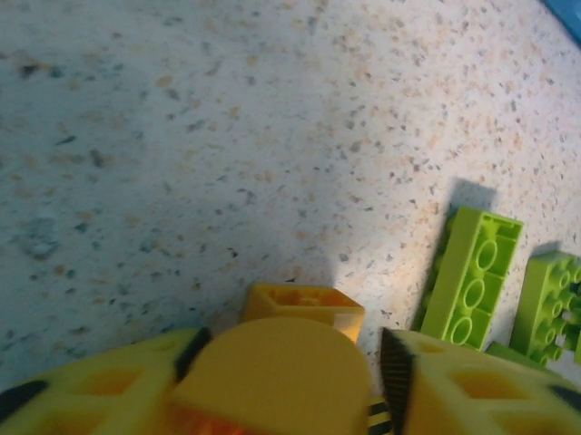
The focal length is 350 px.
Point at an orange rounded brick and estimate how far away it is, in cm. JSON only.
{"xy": [272, 363], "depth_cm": 6.7}
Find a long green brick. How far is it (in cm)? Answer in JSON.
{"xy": [473, 271], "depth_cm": 13.5}
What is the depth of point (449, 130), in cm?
12.6
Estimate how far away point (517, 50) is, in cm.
13.5
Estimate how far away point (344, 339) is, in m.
0.076
